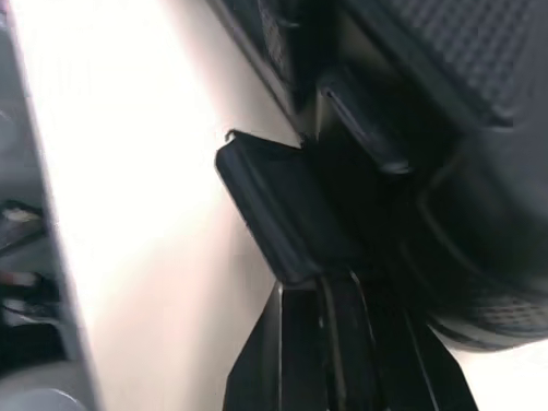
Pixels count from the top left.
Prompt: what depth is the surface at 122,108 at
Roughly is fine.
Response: 15 centimeters.

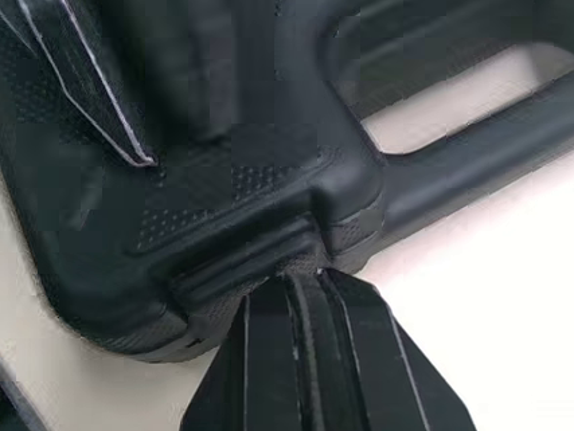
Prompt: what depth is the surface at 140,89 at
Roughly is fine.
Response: 8 centimeters.

